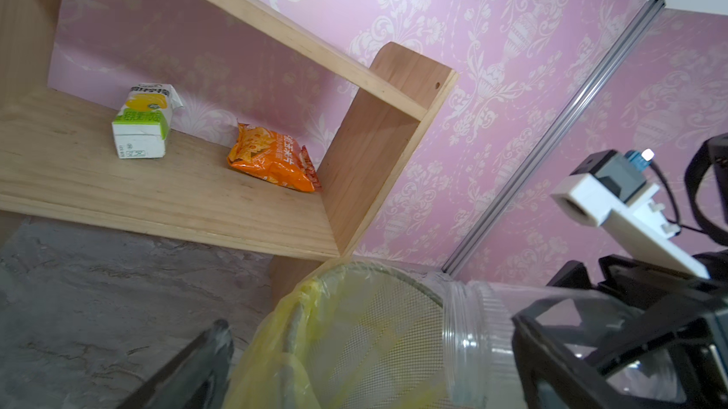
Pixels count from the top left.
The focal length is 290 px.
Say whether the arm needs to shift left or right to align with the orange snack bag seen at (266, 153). It's left for the orange snack bag.
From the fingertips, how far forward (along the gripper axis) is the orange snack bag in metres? The orange snack bag: 0.329 m.
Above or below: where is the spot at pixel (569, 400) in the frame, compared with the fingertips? The spot at pixel (569, 400) appears below the fingertips in the frame.
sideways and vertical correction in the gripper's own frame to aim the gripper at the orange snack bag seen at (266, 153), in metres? It's 0.159 m to the left and 0.090 m down.
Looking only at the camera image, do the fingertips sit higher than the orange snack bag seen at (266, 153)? No.
